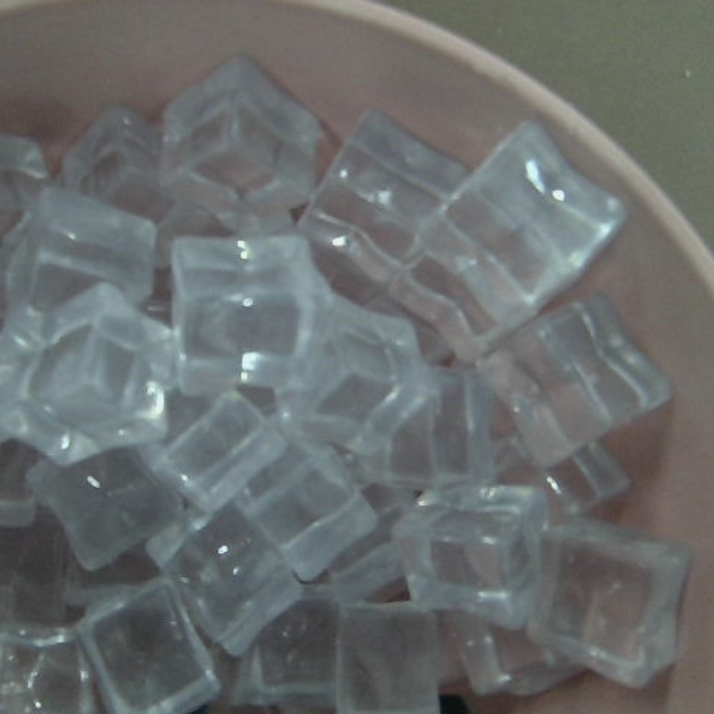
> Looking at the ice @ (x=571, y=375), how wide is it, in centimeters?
2.9
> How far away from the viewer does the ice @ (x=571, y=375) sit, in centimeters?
15.0
